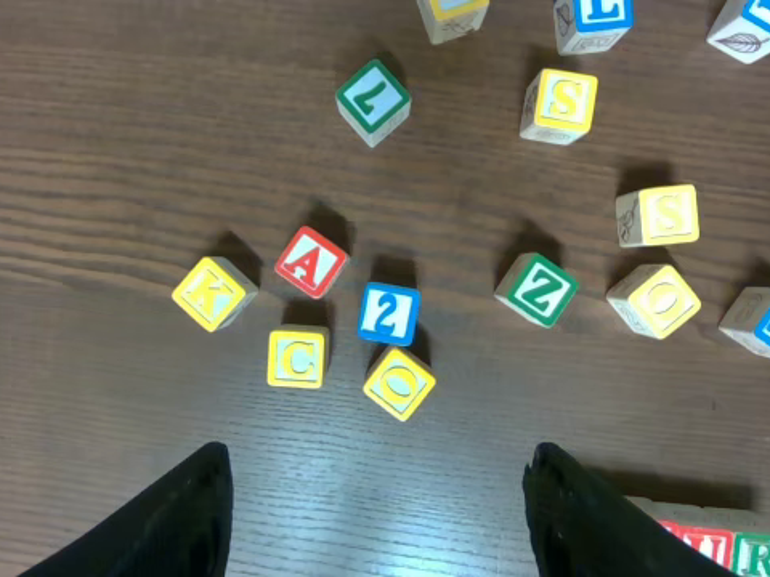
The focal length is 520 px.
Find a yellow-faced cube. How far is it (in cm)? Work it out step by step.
Pixel: (400, 382)
Endpoints: (381, 406), (416, 359)
Size in pixels = √((416 − 381)² + (406 − 359)²) = 59 px
True size ≈ 3.2 cm
Depth = focal length × true size ÷ size in pixels = 520 × 3.2 ÷ 59 = 28.2 cm
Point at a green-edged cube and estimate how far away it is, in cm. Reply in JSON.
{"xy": [761, 552], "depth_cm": 27.9}
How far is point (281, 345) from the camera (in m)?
0.279
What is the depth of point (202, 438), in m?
0.313
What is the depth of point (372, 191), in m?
0.306
